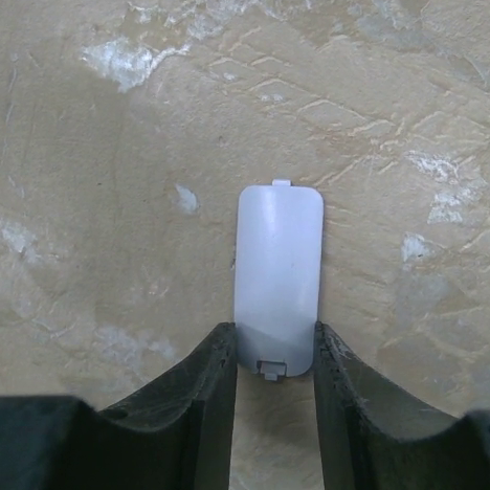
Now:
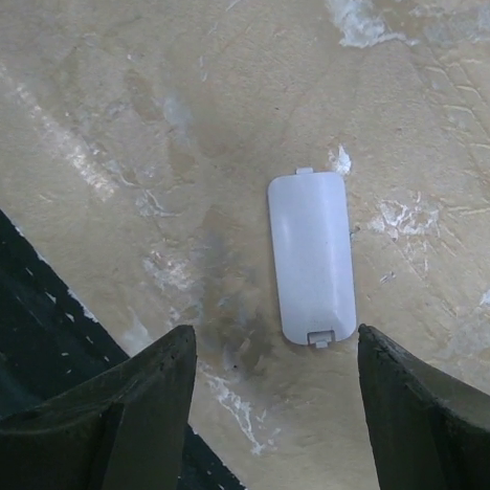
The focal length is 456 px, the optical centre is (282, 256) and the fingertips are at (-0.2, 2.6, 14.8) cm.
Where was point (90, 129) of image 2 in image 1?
out of view
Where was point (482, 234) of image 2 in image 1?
[363, 190]
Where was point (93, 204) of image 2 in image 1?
out of view
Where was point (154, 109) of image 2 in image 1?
out of view
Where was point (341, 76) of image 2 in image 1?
[138, 121]
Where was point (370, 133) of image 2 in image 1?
[195, 157]
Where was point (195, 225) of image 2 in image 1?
[91, 329]
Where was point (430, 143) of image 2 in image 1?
[258, 133]
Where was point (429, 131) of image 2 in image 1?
[250, 121]
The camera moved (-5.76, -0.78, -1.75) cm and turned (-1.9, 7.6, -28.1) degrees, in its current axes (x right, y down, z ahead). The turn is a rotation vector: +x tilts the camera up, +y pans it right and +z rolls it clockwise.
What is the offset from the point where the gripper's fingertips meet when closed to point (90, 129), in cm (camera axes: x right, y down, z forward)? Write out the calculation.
Same point in image 1: out of view, so can't triangulate
Depth by eye ≈ 15.9 cm
Right of the camera = (x - centre x) · depth / focal length = (90 - 282) · 15.9 / 456 = -6.7 cm
Down from the camera = (y - centre y) · depth / focal length = (129 - 256) · 15.9 / 456 = -4.4 cm
Offset = (right, down, depth) - fingertips = (-6.7, -4.4, 15.9) - (-0.2, 2.6, 14.8) = (-6.5, -7.0, 1.1) cm
Between the fingers? no
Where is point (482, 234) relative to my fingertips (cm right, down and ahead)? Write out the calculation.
Same point in image 1: (363, 190)
Lens distortion: small
Corrected for the turn = (363, 190) rotated by (1.9, -7.6, 28.1) degrees = (329, 207)
Parallax in x = 329 - 482 = -153 px
Pixels from centre = 329 - 282 = 47 px
Depth = (focal length · move right - pixels from centre · move ahead) / parallax = (456 · (-5.76) - 47 · (-1.75)) / (-153) = (-2626.56 - (-82.25)) / (-153) = -2544.31 / (-153) = 16.6 cm
Right of the camera = (x - centre x) · depth / focal length = (482 - 282) · 16.6 / 456 = 7.3 cm
Down from the camera = (y - centre y) · depth / focal length = (234 - 256) · 16.6 / 456 = -0.8 cm
Offset = (right, down, depth) - fingertips = (7.3, -0.8, 16.6) - (-0.2, 2.6, 14.8) = (7.5, -3.4, 1.8) cm
Between the fingers? no
